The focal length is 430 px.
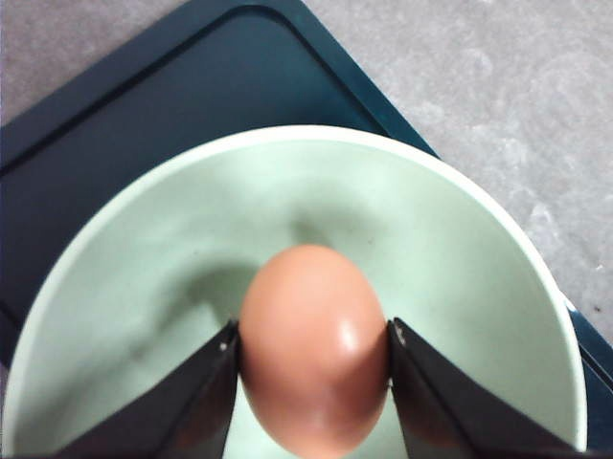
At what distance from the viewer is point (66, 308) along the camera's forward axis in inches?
4.00

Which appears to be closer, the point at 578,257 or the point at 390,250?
the point at 390,250

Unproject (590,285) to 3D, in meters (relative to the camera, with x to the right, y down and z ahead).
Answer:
(0.115, 0.024, 0.186)

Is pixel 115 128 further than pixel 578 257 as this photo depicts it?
No

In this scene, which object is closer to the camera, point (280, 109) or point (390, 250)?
point (390, 250)

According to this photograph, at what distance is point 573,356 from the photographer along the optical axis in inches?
4.43

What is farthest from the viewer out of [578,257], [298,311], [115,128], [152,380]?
[578,257]

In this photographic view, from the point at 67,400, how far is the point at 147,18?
0.141m

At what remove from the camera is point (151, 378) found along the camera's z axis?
0.448 feet

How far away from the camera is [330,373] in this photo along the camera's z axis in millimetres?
108

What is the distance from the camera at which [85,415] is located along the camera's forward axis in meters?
0.112

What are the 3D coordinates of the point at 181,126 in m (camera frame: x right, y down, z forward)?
(-0.052, -0.038, 0.164)

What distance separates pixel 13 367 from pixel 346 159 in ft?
0.301

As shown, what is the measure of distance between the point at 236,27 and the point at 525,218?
143mm

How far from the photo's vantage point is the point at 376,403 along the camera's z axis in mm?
114

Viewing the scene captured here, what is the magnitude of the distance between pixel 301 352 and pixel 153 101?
0.111 m

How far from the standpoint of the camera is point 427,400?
0.089m

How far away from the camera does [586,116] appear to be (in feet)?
0.651

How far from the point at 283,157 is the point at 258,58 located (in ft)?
0.248

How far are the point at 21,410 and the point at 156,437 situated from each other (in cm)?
4.3

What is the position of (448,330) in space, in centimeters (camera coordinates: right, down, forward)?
(4.3, 3.3, 14.3)

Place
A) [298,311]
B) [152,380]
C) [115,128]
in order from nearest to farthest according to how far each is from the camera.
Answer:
[298,311]
[152,380]
[115,128]

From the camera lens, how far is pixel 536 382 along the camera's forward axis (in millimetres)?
118
